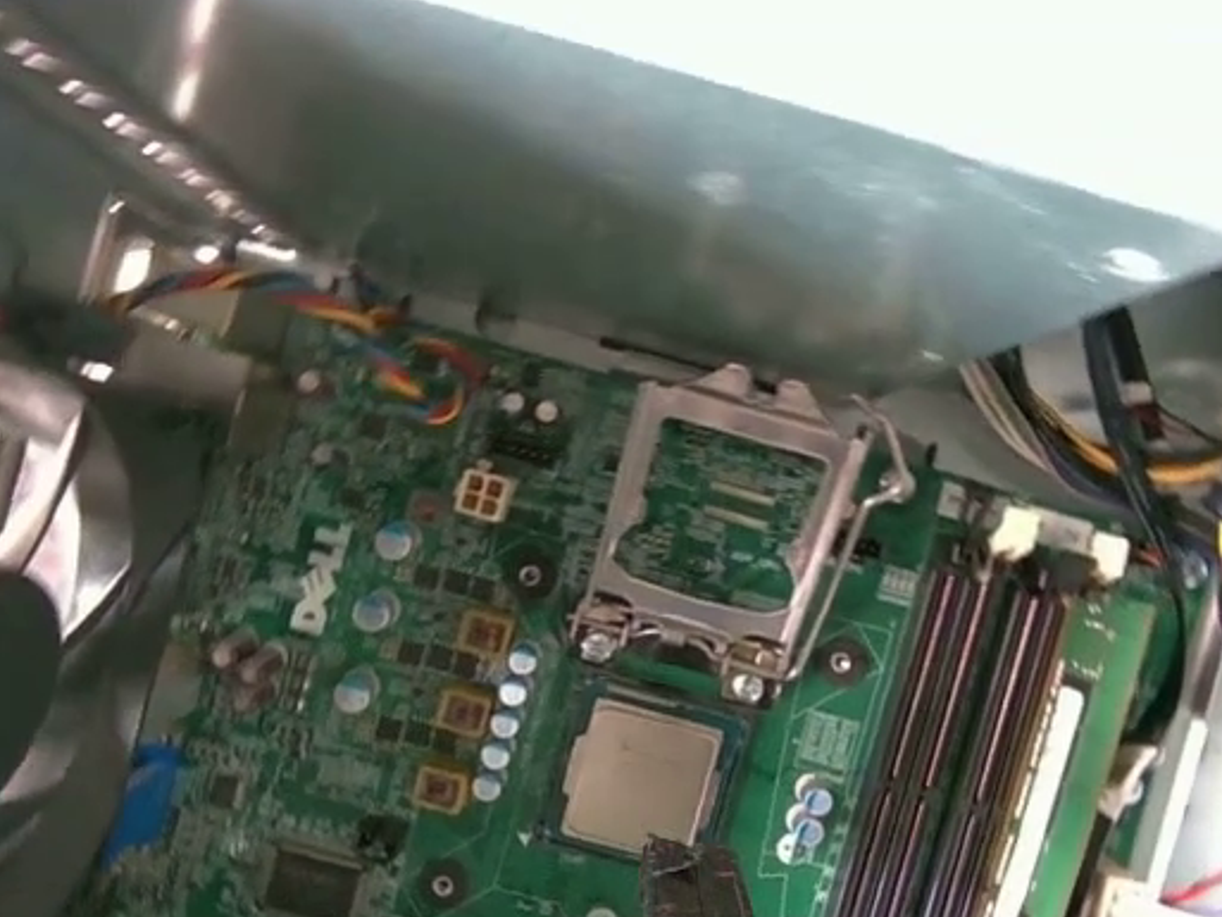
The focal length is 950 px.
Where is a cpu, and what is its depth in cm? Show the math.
Position in the image: (644, 777)
Edges: (567, 763), (713, 799)
Size in pixels = √((713 − 567)² + (799 − 763)²) = 150 px
Actual size ≈ 3.4 cm
Distance = focal length × actual size ÷ size in pixels = 950 × 3.4 ÷ 150 = 21.5 cm
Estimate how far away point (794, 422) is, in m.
0.193
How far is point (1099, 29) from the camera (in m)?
0.078
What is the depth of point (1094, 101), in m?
0.078
